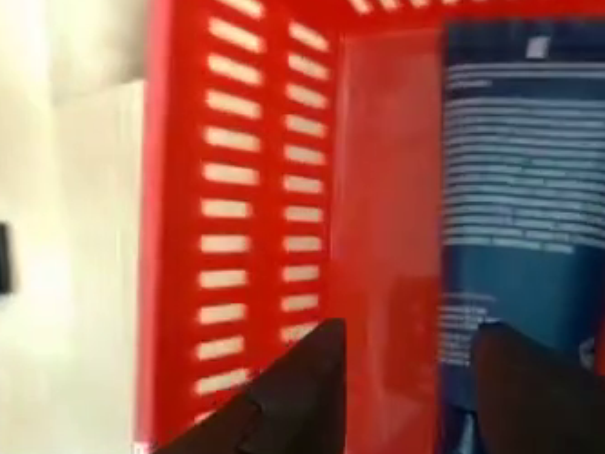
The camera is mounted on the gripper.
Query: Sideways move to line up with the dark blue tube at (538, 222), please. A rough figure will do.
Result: 3 cm right.
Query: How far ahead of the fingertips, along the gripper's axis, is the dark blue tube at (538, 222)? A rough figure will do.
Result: 3 cm.
